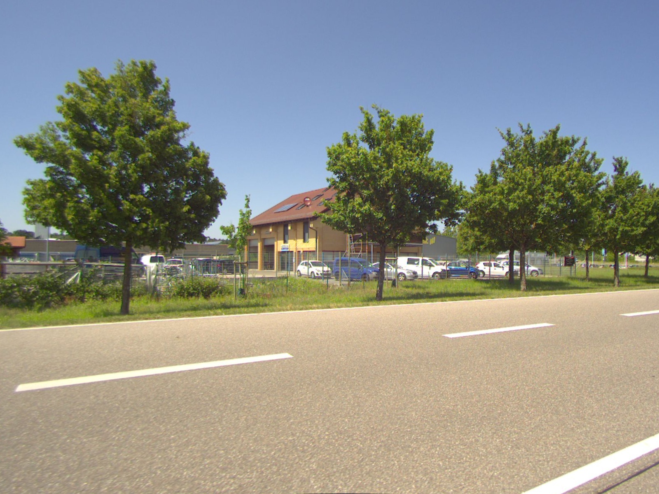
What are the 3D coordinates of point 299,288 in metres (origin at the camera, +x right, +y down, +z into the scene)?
(-1.81, 2.44, 24.76)

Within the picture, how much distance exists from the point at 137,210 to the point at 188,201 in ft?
5.42

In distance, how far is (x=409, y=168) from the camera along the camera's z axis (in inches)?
618

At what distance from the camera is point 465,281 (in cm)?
2659

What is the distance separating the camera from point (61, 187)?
445 inches

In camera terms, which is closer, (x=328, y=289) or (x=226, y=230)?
(x=226, y=230)

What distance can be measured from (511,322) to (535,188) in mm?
14203

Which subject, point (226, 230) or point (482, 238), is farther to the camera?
point (482, 238)

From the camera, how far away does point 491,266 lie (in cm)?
3893

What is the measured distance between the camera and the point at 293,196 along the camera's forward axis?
194 ft

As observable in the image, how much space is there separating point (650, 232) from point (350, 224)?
22637mm

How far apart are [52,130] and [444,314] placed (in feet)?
37.6

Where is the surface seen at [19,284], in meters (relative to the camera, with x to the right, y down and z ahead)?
(-12.80, 1.50, 17.29)

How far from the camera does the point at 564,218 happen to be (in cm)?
1993

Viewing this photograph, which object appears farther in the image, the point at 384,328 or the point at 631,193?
the point at 631,193

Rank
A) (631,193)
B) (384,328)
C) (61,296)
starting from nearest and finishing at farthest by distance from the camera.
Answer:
(384,328) < (61,296) < (631,193)

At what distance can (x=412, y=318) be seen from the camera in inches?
339

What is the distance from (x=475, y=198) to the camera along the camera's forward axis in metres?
21.5

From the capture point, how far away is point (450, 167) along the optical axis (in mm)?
17476

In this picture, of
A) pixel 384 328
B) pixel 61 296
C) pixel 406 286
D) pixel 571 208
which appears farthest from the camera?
pixel 406 286

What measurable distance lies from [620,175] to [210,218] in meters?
26.4

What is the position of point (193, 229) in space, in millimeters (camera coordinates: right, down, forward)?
(-4294, -543, 13061)

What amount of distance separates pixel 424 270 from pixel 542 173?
15519mm
